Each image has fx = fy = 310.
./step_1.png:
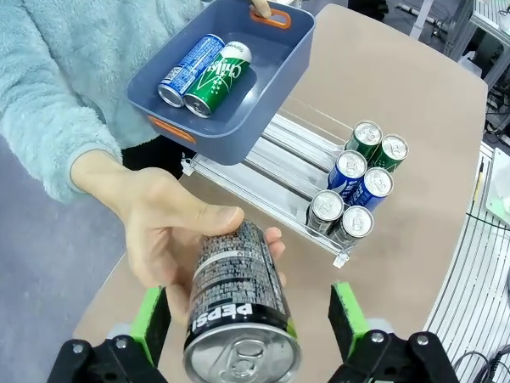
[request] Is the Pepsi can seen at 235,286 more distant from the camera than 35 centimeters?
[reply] no
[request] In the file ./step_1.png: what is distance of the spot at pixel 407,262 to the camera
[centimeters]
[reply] 55.8 centimeters
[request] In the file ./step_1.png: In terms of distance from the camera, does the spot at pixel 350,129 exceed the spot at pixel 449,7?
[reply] no
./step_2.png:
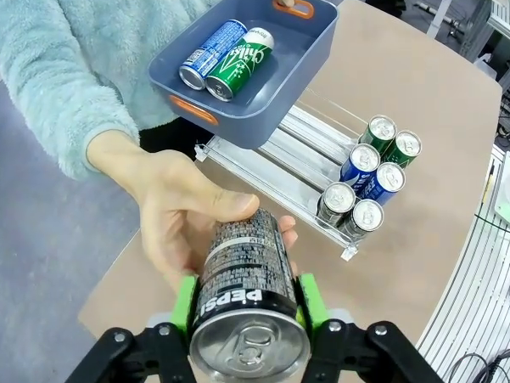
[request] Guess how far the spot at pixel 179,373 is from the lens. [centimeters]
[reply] 7.9 centimeters
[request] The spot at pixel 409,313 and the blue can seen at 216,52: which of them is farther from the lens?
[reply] the spot at pixel 409,313
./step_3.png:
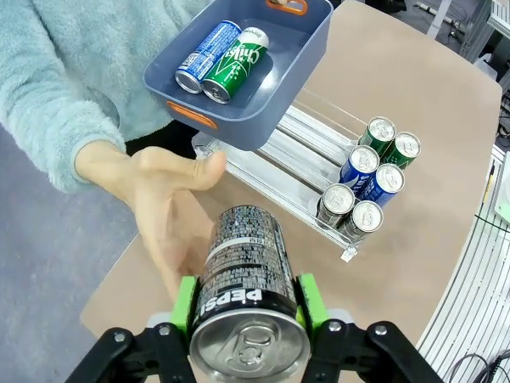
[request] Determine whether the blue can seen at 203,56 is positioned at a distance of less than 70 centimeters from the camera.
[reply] yes
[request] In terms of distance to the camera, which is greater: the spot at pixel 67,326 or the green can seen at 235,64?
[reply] the spot at pixel 67,326
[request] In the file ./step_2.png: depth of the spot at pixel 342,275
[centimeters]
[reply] 55.4 centimeters
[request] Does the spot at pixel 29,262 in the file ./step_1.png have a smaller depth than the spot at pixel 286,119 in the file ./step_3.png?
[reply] no
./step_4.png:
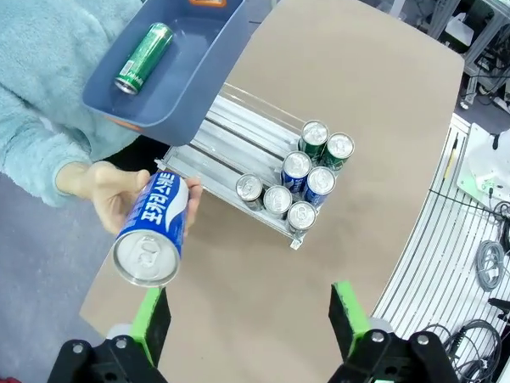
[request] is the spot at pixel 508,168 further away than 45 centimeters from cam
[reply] yes
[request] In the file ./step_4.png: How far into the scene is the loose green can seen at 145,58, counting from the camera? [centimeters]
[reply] 47.5 centimeters
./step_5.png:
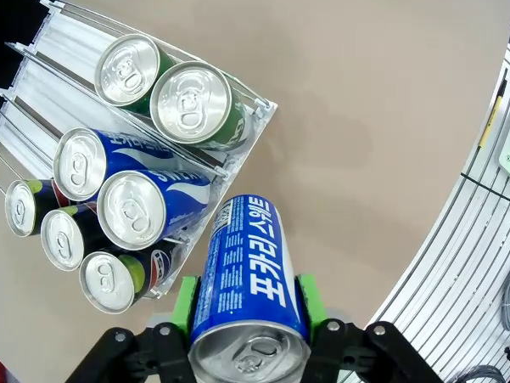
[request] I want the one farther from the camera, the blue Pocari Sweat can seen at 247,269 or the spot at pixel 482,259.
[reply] the spot at pixel 482,259
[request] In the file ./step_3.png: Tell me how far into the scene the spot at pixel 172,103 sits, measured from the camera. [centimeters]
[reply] 39.8 centimeters
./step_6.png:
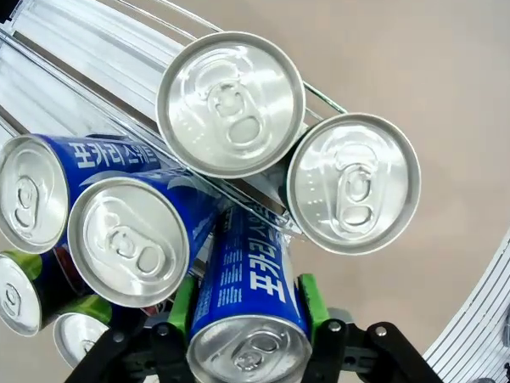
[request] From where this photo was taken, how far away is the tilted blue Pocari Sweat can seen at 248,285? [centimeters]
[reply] 11.5 centimeters
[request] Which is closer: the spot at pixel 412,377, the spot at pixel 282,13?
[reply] the spot at pixel 412,377
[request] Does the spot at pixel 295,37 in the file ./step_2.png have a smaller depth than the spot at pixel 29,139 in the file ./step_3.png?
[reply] no
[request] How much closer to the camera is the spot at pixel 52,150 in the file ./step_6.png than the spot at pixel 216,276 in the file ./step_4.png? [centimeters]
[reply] 54.7 centimeters
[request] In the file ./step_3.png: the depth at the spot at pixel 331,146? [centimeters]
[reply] 64.3 centimeters
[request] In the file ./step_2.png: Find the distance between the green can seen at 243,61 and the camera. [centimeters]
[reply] 42.5 centimeters
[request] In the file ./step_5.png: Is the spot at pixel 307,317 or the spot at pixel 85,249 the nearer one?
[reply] the spot at pixel 307,317
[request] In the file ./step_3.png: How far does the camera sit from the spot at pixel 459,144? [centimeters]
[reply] 64.3 centimeters
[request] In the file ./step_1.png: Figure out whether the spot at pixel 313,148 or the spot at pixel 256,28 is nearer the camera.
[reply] the spot at pixel 256,28
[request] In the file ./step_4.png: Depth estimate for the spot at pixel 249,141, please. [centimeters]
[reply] 71.0 centimeters
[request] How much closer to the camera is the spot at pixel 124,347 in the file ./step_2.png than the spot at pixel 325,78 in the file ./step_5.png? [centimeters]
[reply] 21.7 centimeters
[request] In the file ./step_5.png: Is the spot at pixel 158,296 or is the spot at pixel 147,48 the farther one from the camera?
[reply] the spot at pixel 158,296
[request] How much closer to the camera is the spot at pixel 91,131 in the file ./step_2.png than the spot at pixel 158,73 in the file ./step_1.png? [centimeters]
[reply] 16.4 centimeters
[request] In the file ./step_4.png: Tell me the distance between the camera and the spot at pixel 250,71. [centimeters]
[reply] 75.5 centimeters
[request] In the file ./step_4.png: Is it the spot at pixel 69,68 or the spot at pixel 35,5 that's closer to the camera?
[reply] the spot at pixel 35,5
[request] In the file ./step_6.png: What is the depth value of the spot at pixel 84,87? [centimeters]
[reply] 23.1 centimeters
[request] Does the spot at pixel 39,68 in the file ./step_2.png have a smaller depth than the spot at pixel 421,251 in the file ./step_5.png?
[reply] yes
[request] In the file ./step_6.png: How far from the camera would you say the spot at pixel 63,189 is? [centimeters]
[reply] 10.7 centimeters
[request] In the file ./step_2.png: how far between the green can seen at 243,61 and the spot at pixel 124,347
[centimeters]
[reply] 41.8 centimeters
